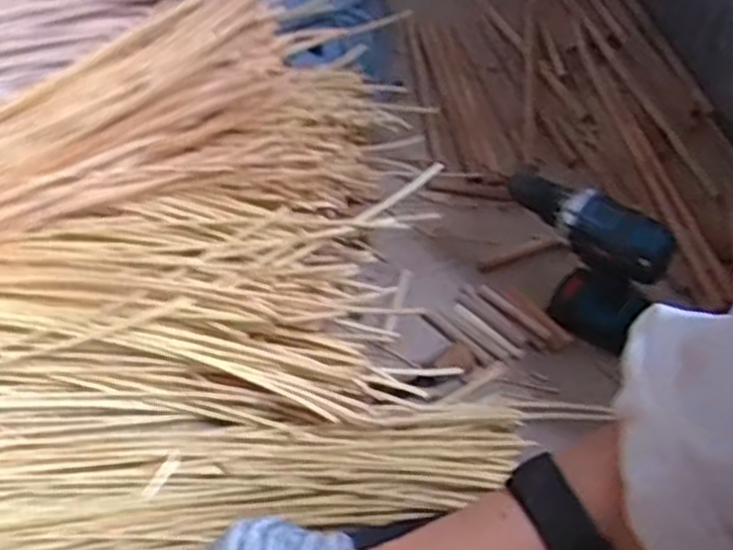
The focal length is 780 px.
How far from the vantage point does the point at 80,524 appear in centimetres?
86.5

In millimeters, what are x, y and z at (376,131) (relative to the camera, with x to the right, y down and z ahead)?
(14, -191, 1038)

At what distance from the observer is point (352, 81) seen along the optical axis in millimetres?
1015

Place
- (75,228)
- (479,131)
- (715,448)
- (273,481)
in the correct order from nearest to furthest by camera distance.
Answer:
(715,448) → (273,481) → (75,228) → (479,131)

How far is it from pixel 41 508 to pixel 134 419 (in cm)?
13.8

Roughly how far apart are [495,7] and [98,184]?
24.49 inches

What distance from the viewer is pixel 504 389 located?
2.942 ft

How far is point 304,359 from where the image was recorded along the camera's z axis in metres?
0.866

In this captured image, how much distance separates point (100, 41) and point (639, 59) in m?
0.718

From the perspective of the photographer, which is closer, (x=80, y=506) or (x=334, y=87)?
(x=80, y=506)

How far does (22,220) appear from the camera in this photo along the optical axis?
95.6 cm

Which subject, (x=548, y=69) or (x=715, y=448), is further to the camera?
(x=548, y=69)

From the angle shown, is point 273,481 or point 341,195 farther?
point 341,195

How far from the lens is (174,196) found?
3.076ft

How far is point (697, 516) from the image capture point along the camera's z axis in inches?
12.89

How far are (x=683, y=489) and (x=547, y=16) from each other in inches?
37.17

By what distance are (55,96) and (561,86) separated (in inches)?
26.19

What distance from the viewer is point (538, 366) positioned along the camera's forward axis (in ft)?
3.011

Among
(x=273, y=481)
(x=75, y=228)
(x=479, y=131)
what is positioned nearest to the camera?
(x=273, y=481)

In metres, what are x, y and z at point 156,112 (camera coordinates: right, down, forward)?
(-0.242, -0.187, 0.897)

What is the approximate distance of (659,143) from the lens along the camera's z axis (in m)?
1.027

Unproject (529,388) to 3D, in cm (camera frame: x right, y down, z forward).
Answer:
(18.9, 13.2, 90.5)

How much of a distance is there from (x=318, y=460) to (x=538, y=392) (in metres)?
0.265
